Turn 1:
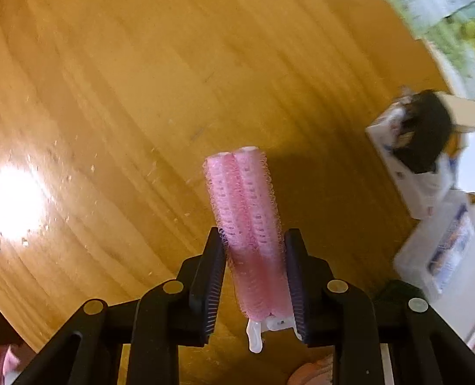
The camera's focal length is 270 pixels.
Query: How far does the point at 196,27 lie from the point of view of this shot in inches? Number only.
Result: 5.9
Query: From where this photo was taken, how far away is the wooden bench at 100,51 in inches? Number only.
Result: 5.5
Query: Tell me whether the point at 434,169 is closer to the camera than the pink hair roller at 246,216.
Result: No
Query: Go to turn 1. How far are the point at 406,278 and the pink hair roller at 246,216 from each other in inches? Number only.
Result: 6.2
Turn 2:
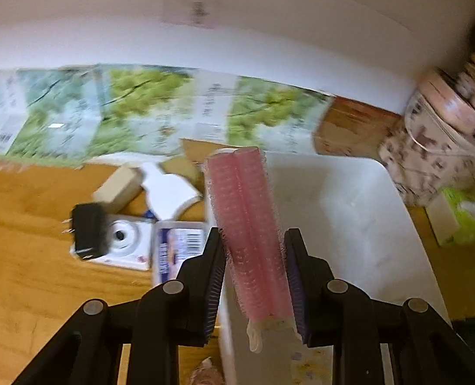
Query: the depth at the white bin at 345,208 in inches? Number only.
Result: 15.1
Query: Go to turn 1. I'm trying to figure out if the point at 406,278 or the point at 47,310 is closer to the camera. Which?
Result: point at 47,310
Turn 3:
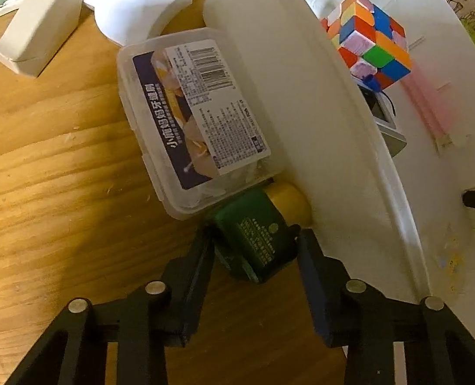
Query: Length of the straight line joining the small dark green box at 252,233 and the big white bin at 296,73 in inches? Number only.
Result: 2.6
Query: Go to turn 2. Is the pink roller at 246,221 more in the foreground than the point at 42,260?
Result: Yes
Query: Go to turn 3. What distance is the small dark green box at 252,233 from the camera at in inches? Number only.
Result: 4.4
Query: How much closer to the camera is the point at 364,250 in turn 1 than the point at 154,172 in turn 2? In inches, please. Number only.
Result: 5.2
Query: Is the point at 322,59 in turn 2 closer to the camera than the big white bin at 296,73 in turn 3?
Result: No
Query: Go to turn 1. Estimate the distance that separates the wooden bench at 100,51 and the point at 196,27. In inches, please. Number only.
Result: 2.6
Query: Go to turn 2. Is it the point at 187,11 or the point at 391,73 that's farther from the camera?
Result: point at 391,73
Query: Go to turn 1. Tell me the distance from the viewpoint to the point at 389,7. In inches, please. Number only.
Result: 7.1
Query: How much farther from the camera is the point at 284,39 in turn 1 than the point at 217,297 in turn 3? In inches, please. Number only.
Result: 1.0
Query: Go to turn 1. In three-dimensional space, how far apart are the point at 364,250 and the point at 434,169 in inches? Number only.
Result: 3.3
